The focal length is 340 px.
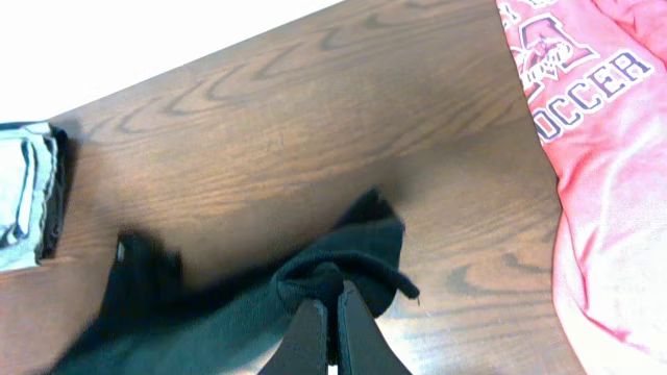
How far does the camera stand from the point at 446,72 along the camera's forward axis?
546 mm

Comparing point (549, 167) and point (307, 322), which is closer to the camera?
point (307, 322)

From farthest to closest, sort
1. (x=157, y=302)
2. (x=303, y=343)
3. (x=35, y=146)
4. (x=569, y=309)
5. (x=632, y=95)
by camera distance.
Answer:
(x=35, y=146)
(x=157, y=302)
(x=632, y=95)
(x=569, y=309)
(x=303, y=343)

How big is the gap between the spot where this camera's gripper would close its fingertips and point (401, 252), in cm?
40.0

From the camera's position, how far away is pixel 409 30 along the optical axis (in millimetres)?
586

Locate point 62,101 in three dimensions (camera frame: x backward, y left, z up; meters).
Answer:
(-0.716, 0.574, 0.181)

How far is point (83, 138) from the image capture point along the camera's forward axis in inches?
27.56

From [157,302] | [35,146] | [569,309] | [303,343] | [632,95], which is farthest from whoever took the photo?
[35,146]

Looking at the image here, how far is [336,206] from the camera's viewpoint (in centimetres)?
52.2

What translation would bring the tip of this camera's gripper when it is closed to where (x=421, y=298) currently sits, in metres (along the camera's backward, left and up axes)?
(-0.359, -0.123, -0.116)

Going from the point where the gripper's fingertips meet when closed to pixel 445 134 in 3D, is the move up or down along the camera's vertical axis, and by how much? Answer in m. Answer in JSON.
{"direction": "up", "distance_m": 0.113}

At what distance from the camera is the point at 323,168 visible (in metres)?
0.547

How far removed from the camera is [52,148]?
2.066 feet

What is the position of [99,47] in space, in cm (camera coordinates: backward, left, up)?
(-61.7, 42.5, 25.6)

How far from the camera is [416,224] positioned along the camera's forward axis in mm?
485

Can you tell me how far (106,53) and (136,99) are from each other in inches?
3.84

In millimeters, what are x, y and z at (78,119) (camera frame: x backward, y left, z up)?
(-721, 542, 144)

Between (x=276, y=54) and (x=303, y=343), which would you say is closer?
(x=303, y=343)

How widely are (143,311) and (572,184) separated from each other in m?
0.638

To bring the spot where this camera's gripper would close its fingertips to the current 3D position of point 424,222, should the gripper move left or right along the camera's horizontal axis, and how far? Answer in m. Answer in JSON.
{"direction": "right", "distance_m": 0.135}

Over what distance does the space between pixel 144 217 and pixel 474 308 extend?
1.822 feet

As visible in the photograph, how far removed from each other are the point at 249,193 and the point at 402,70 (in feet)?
1.079

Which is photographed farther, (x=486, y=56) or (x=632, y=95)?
(x=486, y=56)

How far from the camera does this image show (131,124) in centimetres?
67.9

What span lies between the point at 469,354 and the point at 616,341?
161 millimetres

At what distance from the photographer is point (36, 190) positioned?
0.608 metres

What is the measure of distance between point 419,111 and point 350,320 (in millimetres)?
504
